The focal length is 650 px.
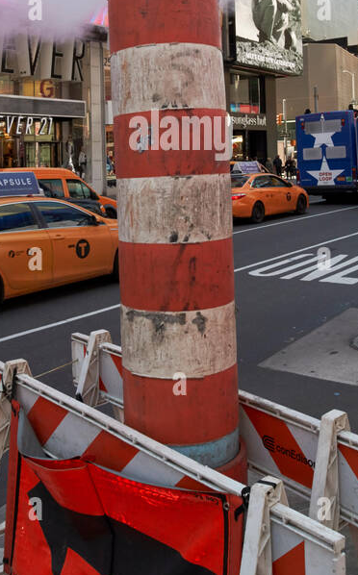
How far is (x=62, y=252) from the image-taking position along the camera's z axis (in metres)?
8.42

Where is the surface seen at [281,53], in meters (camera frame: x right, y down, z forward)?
(6.58, -15.02, 39.64)

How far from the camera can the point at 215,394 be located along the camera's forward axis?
2.38 m

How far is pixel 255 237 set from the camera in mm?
13628

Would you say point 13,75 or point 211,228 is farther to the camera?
point 13,75

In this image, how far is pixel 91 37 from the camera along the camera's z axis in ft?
83.2

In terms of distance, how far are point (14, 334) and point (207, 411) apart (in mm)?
4820

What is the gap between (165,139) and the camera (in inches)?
82.7

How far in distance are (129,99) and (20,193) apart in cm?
764

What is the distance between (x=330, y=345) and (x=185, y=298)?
4261mm

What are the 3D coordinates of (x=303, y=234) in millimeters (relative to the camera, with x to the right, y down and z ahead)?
(2639, -1176, 13725)

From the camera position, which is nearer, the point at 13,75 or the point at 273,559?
the point at 273,559

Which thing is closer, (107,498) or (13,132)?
(107,498)

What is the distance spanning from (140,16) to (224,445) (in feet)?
5.05

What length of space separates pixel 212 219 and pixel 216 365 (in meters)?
0.52

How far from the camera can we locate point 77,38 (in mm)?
25030

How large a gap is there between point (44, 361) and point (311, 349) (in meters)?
2.41

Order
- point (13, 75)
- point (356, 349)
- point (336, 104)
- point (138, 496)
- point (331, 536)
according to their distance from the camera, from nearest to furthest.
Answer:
point (331, 536) < point (138, 496) < point (356, 349) < point (13, 75) < point (336, 104)

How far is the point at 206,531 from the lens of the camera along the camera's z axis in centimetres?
205

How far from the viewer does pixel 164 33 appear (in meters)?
2.08

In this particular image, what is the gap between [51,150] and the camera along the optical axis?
27.3 meters

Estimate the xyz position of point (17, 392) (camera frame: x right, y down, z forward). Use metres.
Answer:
(-0.70, 0.44, 2.92)

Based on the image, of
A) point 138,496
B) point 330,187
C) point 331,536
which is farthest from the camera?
point 330,187
